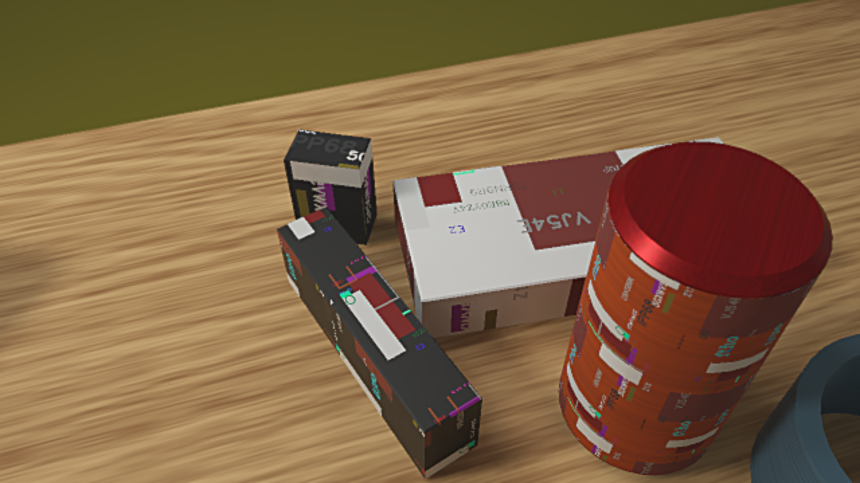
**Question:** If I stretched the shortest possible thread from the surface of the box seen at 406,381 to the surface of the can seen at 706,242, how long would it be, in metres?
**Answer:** 0.038 meters

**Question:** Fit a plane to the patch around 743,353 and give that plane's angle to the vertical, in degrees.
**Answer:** 0 degrees

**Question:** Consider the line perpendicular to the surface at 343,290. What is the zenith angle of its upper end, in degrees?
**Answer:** 0 degrees

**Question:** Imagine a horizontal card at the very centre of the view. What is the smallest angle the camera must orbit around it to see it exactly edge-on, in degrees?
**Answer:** 47 degrees

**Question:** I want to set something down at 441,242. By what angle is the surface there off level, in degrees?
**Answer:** 0 degrees

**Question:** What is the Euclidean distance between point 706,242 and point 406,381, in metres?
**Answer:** 0.121 meters

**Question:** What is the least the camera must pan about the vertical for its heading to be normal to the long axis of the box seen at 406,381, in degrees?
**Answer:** 56 degrees

